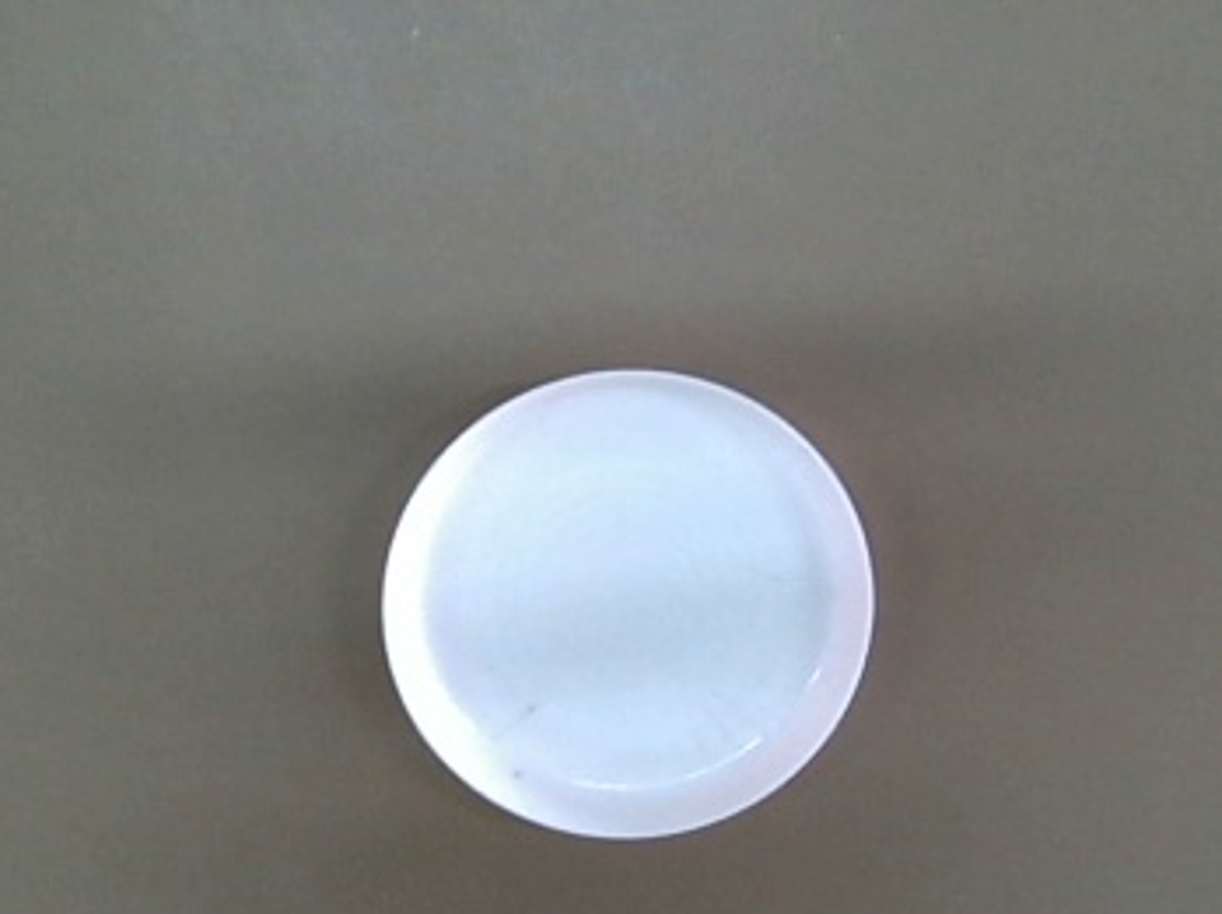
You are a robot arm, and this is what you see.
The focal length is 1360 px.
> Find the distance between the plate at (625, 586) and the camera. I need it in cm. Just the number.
52.6
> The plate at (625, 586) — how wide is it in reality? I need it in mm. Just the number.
186
